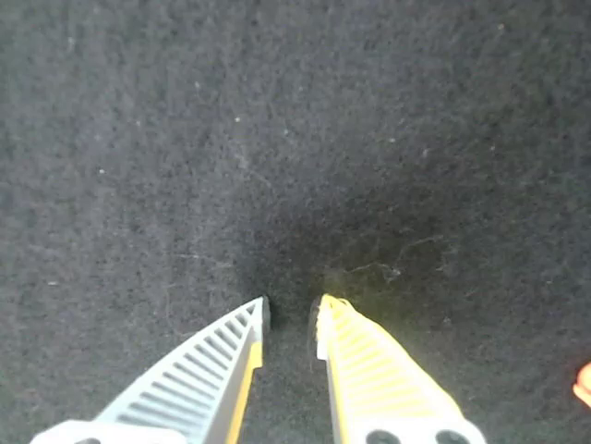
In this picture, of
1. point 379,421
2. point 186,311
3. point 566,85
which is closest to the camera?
point 379,421

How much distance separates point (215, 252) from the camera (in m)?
0.13

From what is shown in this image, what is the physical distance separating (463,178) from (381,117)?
0.03 m

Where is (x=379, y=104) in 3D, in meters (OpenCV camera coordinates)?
(0.024, -0.029, 0.109)

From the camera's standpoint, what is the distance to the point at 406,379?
0.08m

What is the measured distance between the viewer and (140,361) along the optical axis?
15.5 centimetres

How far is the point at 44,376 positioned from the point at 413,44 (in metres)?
0.17

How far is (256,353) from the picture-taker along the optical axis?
0.362 ft

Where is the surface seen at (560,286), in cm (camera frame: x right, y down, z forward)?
(8.5, 2.1, 13.0)

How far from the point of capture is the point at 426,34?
0.331 feet

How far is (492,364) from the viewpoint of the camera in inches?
5.81

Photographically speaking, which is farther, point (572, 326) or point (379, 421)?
point (572, 326)

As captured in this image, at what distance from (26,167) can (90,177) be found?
19mm

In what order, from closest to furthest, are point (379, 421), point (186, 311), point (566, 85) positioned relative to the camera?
1. point (379, 421)
2. point (566, 85)
3. point (186, 311)

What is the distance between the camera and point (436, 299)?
0.14m

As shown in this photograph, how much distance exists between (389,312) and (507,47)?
8.3 cm

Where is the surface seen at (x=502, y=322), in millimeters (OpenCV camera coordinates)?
(71, 34, 138)

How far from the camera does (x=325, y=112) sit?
111mm

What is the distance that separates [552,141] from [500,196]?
19 mm

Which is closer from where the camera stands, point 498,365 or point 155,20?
point 155,20

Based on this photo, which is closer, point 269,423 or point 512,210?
point 512,210

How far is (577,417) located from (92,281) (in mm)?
183

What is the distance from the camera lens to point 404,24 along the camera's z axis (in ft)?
0.33
